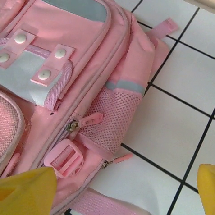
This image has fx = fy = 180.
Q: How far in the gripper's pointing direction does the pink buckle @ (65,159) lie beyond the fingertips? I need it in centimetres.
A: 6.8
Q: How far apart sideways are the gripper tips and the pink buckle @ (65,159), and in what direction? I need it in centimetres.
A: left 5.8
